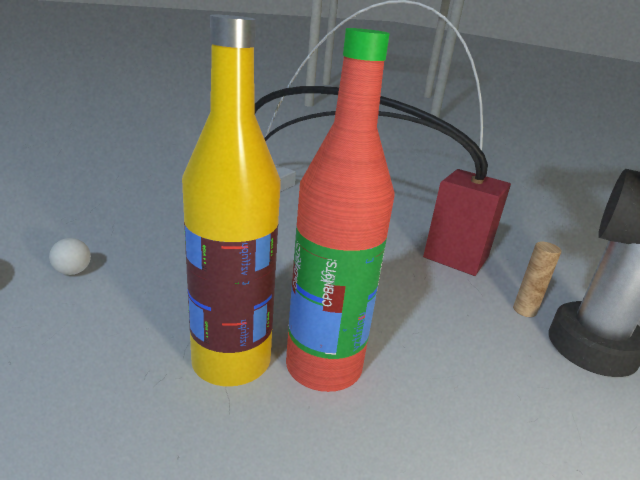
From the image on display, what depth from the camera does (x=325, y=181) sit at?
1.123 ft

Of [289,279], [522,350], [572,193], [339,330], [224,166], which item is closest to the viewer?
[224,166]

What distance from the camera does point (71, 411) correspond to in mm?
383

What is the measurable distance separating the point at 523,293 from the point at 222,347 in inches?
14.17

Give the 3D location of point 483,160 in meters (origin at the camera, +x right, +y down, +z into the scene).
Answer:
(0.208, -0.101, 0.593)

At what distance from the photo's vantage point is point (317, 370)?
41.7 cm

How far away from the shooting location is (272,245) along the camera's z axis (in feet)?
1.24

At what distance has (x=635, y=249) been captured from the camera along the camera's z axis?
0.44 meters

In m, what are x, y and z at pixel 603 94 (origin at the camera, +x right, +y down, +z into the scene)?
(1.336, -0.685, 2.199)

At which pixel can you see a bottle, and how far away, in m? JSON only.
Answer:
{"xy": [231, 220], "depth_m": 0.342}

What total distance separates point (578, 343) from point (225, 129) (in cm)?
41.0

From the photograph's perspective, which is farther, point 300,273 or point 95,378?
point 95,378

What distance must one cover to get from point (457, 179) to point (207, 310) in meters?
0.39

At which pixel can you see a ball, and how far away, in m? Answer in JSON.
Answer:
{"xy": [69, 256], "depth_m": 0.525}

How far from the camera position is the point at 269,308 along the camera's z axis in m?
0.41

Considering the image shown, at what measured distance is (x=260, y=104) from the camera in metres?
0.72

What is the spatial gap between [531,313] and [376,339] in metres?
0.20

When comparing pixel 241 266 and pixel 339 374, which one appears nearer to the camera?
pixel 241 266

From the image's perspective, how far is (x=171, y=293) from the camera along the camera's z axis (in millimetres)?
536

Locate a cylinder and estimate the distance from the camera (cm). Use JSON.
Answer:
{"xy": [536, 278], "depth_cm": 53.6}
